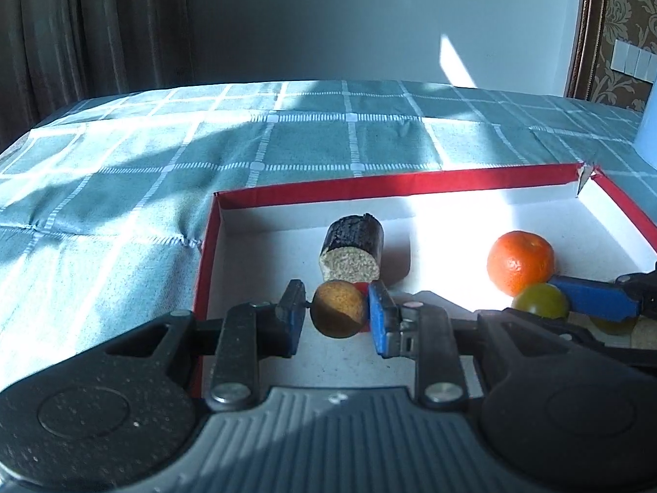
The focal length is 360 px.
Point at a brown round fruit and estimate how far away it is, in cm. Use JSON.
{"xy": [338, 308], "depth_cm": 13.5}
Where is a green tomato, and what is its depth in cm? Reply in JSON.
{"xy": [542, 299], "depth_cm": 15.3}
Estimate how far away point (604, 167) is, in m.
0.349
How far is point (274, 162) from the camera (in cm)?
33.1
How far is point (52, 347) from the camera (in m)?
0.151
